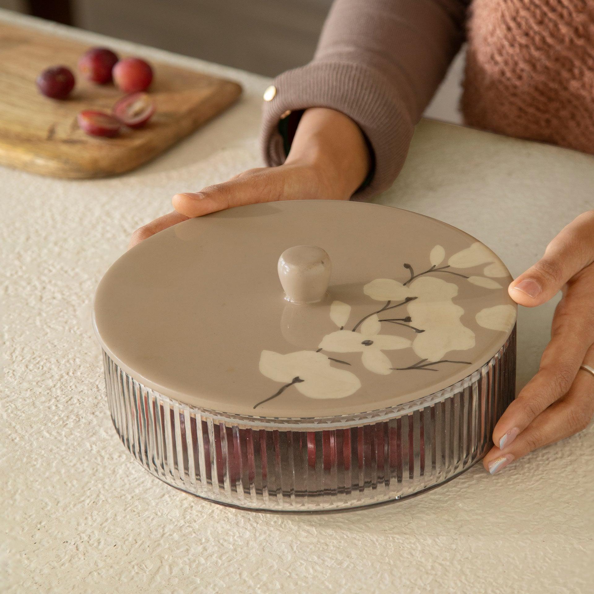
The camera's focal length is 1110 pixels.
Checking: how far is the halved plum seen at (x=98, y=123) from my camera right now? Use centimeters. 85.0 cm.
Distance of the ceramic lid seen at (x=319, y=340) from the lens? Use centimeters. 53.6 cm.
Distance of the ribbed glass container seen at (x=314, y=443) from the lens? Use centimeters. 51.8 cm.
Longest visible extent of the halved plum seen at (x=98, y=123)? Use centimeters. 3.4 cm.
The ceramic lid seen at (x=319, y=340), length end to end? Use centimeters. 20.8 cm.
